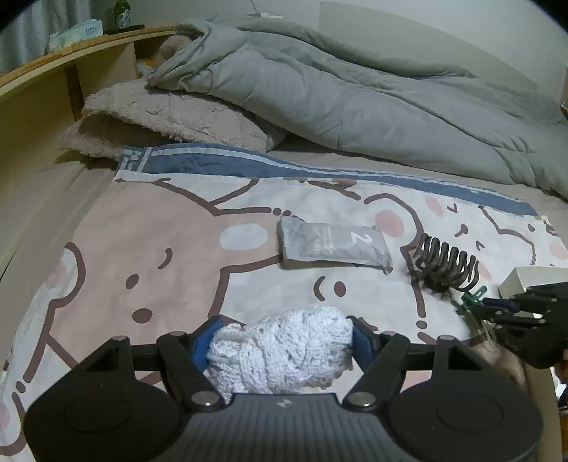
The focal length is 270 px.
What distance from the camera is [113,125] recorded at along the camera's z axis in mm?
420

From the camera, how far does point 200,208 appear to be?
0.376 m

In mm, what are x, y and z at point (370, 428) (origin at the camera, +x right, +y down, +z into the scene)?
(20, 38, 49)

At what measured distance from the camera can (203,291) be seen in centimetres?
29.6

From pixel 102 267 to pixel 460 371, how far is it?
14.40 inches

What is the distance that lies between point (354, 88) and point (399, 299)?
51.3 cm

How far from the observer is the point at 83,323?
0.230m

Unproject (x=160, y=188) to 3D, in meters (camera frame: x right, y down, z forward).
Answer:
(-0.200, -0.115, 0.387)

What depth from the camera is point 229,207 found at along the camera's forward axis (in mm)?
381

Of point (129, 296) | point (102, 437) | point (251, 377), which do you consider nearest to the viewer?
point (102, 437)

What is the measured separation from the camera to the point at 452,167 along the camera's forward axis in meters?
0.522

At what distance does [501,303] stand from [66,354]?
49.2cm

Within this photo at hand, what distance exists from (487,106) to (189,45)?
0.848 meters

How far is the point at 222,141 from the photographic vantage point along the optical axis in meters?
0.439

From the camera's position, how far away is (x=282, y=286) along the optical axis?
1.013 ft

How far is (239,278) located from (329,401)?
0.261 metres

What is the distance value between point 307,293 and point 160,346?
0.227m

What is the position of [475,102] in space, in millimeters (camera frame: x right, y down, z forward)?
(598, -490, 550)

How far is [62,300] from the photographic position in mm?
235

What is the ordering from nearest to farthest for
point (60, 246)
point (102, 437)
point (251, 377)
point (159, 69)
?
point (102, 437) < point (251, 377) < point (60, 246) < point (159, 69)

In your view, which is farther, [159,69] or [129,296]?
[159,69]

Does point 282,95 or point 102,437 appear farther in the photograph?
point 282,95

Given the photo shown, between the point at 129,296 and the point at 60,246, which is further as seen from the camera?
the point at 60,246
